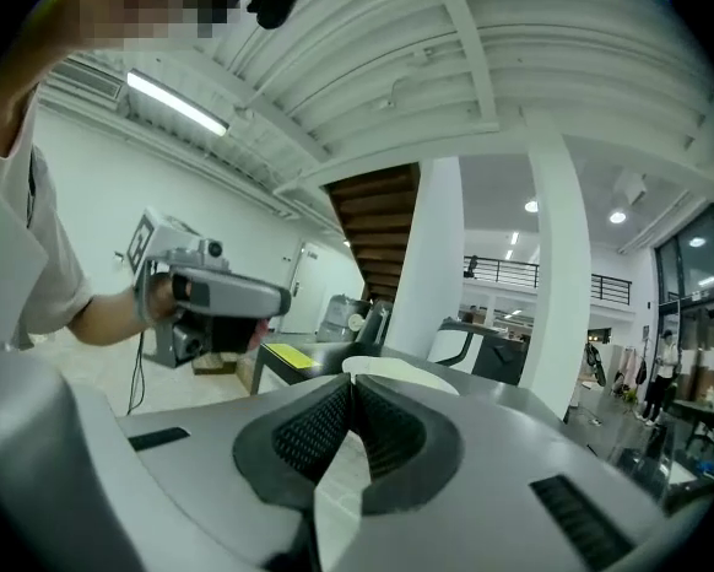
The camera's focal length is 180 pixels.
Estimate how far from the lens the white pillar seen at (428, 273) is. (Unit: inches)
62.9in
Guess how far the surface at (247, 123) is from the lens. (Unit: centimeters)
155.0cm
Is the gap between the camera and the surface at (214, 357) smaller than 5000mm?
yes
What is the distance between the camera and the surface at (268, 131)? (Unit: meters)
1.693m
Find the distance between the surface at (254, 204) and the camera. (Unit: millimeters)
3148mm
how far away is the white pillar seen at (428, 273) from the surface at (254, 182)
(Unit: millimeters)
3203mm
